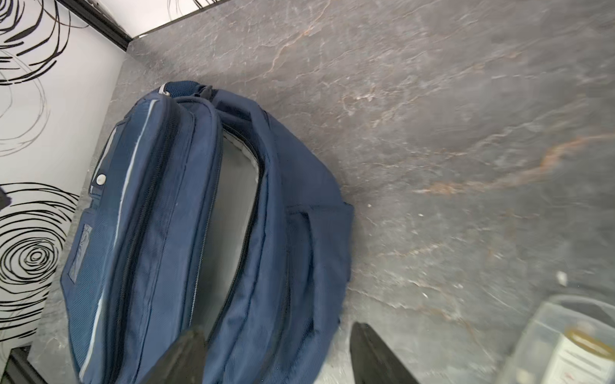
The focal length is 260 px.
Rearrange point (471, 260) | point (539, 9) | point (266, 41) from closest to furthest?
point (471, 260)
point (539, 9)
point (266, 41)

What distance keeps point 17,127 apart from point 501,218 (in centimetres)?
81.9

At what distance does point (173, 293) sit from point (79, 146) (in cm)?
63.5

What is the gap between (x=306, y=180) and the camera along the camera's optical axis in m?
0.25

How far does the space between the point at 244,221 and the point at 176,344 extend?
0.14m

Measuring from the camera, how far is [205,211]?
0.18 m

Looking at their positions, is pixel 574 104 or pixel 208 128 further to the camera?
pixel 574 104

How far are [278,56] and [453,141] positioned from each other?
0.860 ft

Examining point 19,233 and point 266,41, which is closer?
point 266,41

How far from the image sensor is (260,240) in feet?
0.65

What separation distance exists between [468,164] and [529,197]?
48mm

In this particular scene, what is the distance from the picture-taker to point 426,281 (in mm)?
241

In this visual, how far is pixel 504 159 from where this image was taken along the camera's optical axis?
24.3 centimetres

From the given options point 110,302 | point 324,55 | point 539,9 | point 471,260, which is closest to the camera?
point 110,302

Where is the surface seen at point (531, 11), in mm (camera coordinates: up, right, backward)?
(157, 205, -265)

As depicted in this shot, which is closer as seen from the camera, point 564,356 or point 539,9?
point 564,356

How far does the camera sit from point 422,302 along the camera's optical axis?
0.779ft

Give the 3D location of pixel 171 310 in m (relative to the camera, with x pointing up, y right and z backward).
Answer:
(-0.080, -0.099, -0.173)

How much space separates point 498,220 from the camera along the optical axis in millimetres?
233

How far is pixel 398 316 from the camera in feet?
0.79

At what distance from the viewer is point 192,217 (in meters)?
0.18

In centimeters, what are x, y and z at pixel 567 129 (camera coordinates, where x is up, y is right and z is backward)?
(4.7, 20.5, -23.2)

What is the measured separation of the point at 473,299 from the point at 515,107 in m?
0.16
